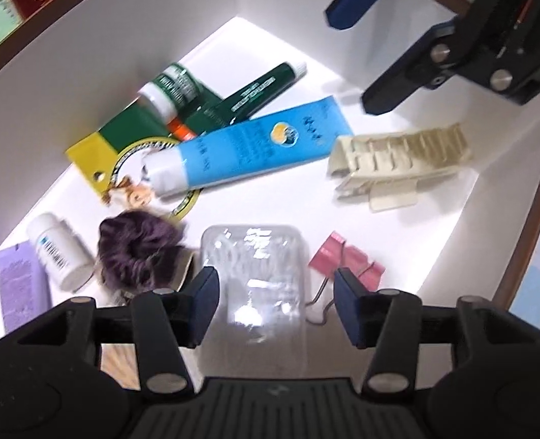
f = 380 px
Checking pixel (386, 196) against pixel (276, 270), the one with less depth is pixel (276, 270).
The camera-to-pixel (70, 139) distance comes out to 22.8 centimeters.
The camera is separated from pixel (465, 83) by 19.8 centimeters.
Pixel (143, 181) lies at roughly 24.0 centimeters from the camera.
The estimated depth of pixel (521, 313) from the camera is 22.1 centimeters.
